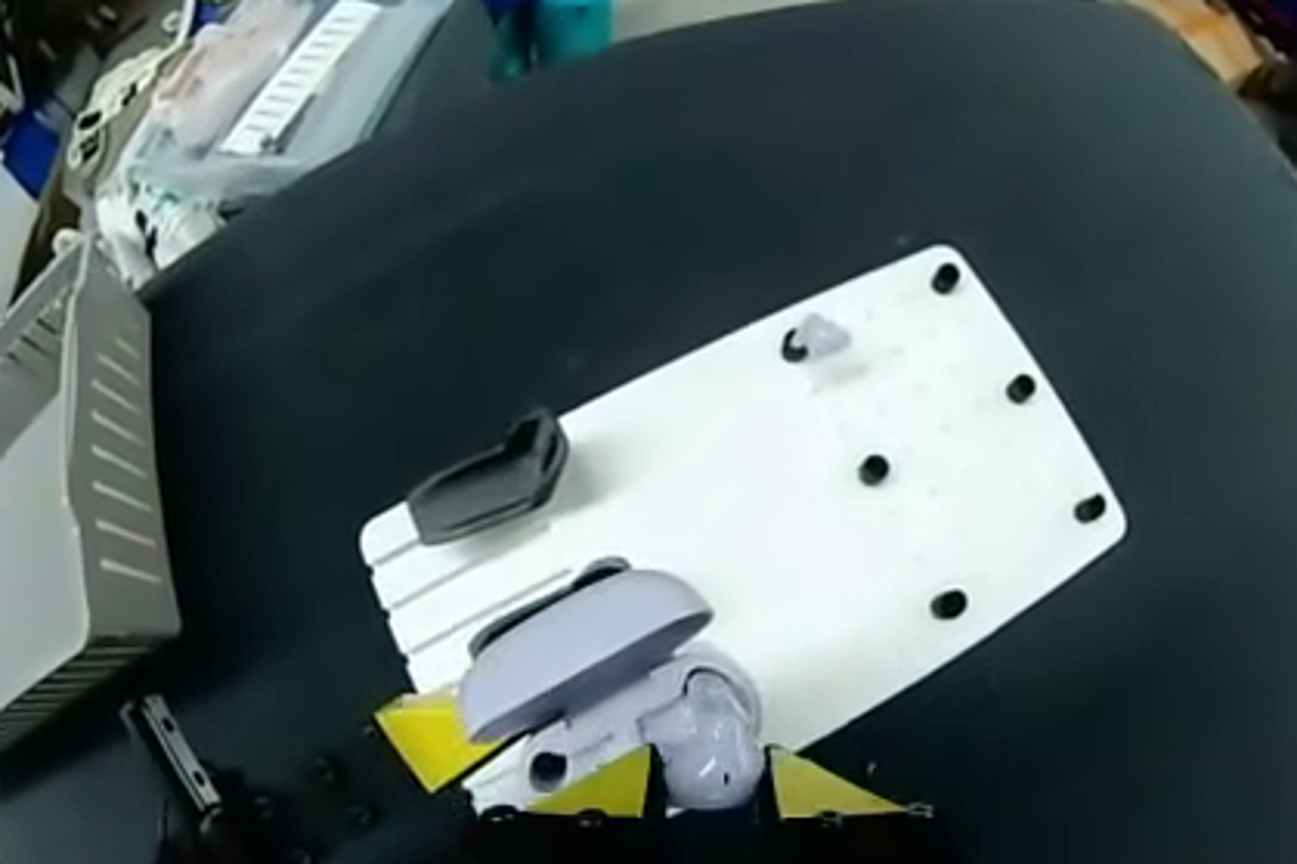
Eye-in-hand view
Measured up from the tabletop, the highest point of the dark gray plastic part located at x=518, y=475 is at 43 millimeters.
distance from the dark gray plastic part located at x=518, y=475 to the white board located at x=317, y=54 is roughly 632 millimeters
